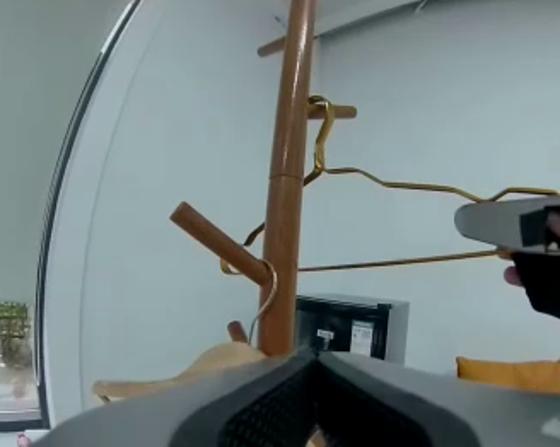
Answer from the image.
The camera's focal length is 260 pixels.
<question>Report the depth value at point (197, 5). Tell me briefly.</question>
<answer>From the viewpoint of this photo, point (197, 5) is 101.1 centimetres away.</answer>
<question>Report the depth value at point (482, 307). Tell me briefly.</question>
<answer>From the viewpoint of this photo, point (482, 307) is 81.5 centimetres away.</answer>
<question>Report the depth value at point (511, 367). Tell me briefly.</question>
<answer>From the viewpoint of this photo, point (511, 367) is 61.6 centimetres away.</answer>
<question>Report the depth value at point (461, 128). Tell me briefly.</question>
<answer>From the viewpoint of this photo, point (461, 128) is 97.6 centimetres away.</answer>
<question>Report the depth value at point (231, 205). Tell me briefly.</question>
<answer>From the viewpoint of this photo, point (231, 205) is 117.2 centimetres away.</answer>
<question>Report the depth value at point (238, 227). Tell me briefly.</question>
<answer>From the viewpoint of this photo, point (238, 227) is 119.9 centimetres away.</answer>
